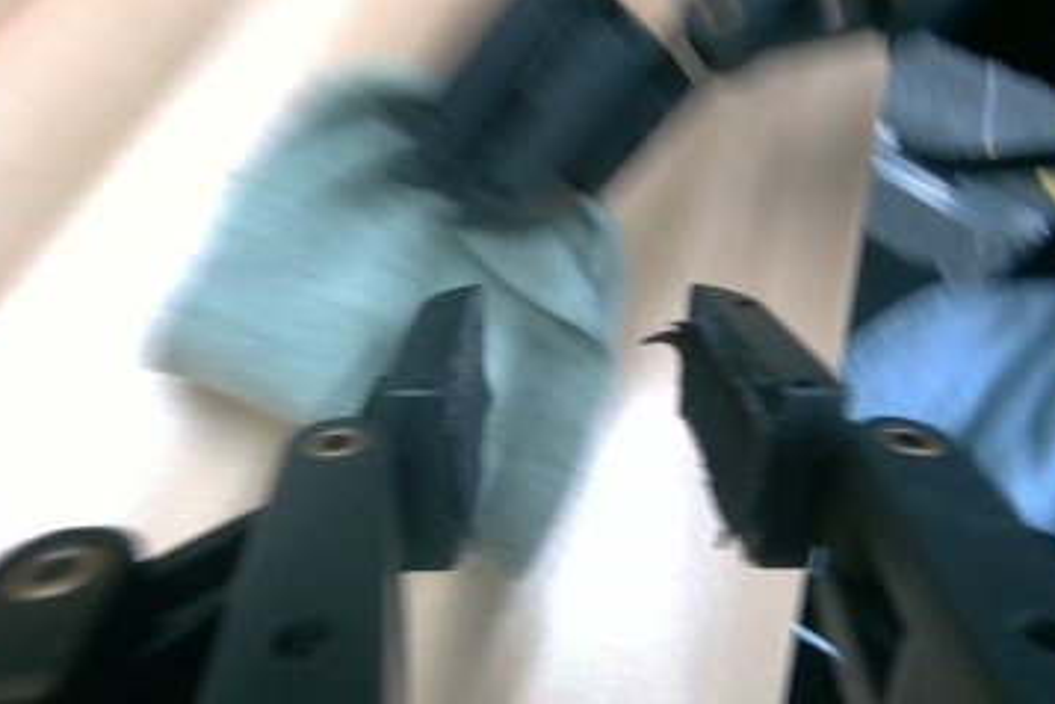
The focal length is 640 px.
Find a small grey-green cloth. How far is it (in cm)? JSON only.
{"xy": [338, 244], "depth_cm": 13.4}
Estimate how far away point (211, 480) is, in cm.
11.6
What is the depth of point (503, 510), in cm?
12.6
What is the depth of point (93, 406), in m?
0.125
